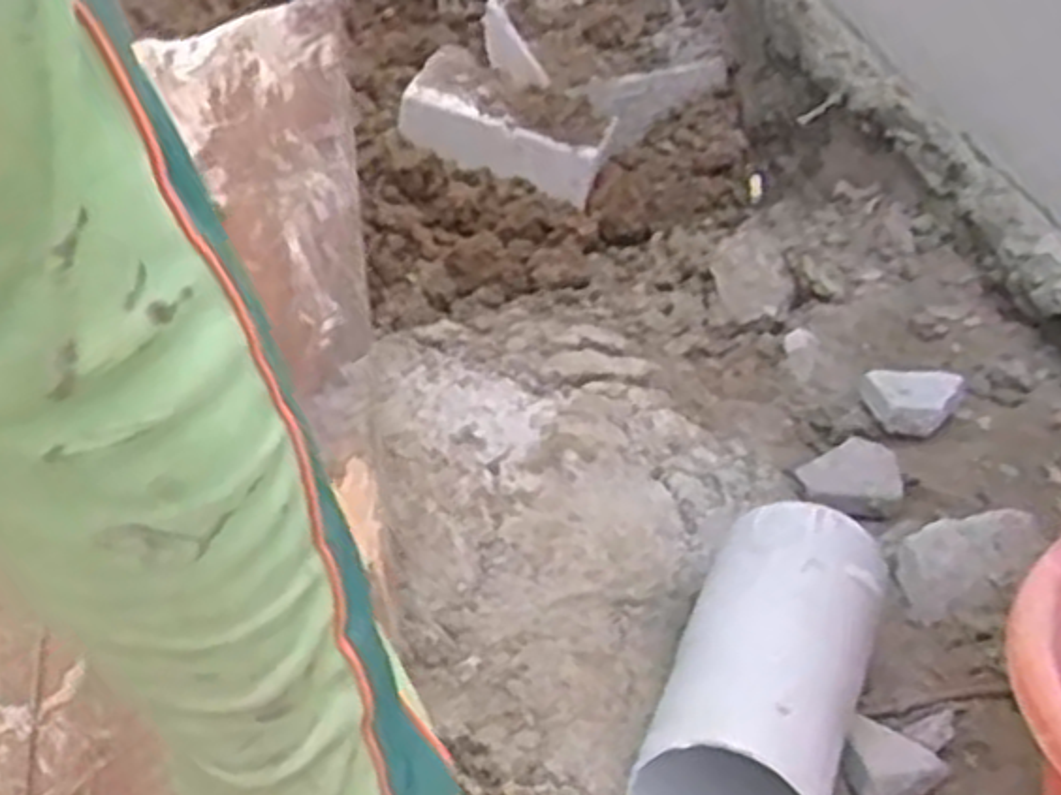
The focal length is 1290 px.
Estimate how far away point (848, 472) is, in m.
0.834
